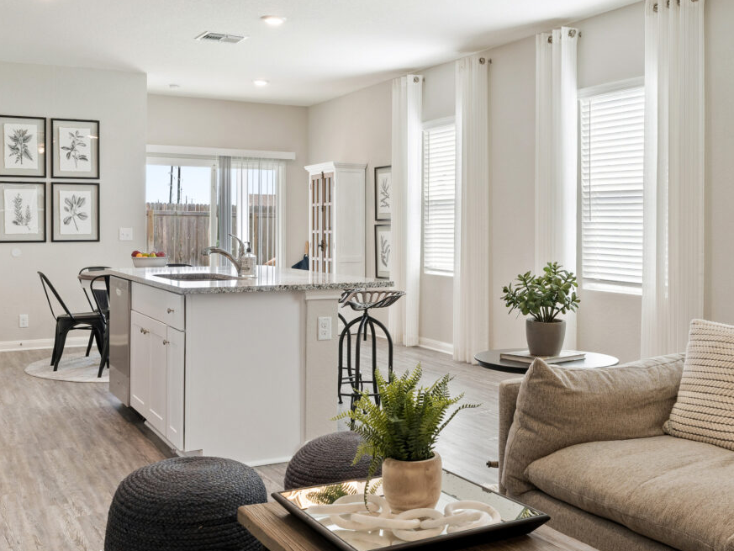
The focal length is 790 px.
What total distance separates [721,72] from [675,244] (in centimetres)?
105

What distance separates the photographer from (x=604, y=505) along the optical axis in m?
2.17

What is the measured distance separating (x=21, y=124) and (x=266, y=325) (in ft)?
15.9

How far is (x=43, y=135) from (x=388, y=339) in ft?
15.5

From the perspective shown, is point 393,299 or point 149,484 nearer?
point 149,484

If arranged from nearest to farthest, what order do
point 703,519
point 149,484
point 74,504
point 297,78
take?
point 703,519, point 149,484, point 74,504, point 297,78

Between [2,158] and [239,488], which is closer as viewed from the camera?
[239,488]

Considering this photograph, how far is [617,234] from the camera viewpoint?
17.6ft

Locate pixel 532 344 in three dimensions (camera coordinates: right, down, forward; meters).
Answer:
(0.69, 0.29, 3.24)

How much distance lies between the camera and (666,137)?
482 centimetres

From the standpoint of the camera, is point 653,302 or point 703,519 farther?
point 653,302

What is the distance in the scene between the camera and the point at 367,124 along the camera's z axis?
867 cm

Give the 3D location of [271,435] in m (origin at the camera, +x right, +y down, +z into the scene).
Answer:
(-0.46, 0.78, 3.89)

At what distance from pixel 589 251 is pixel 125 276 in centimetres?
315

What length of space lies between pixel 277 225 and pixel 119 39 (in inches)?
144

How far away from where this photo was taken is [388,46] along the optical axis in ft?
22.0

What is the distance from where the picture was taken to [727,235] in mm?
4549

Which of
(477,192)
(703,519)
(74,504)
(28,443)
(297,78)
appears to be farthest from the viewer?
(297,78)

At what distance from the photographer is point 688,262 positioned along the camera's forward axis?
15.4ft

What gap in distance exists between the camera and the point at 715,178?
4632 mm

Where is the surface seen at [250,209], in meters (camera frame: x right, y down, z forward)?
(-1.42, -0.80, 9.79)

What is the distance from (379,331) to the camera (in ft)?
27.6

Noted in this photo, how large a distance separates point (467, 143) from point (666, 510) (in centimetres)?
507
